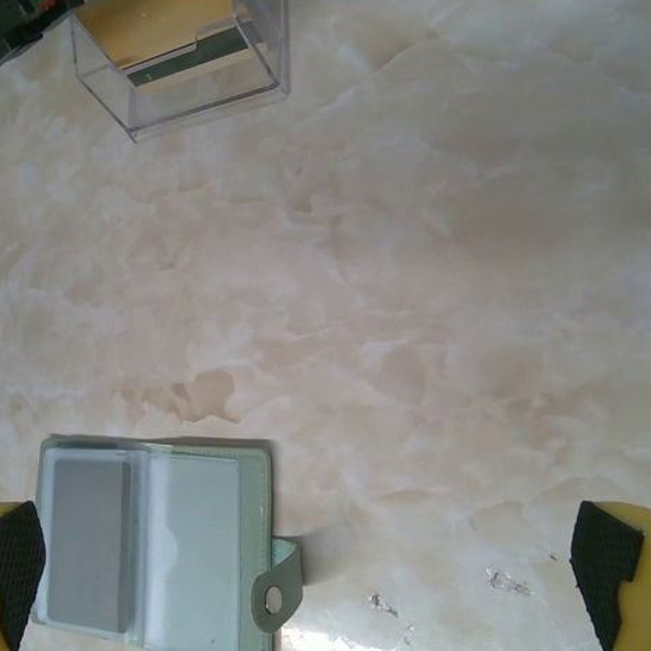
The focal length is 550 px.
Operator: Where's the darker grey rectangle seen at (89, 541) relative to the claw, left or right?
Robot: left
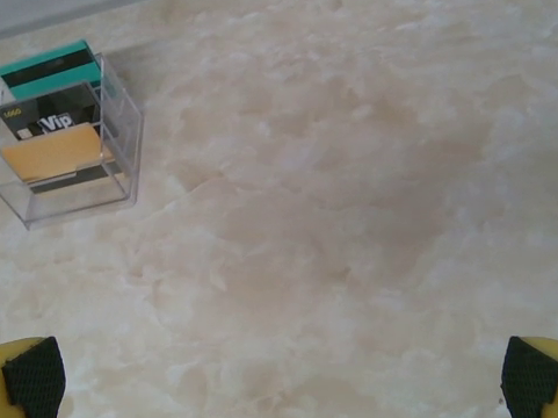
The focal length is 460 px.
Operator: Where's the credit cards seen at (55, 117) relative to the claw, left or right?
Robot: left
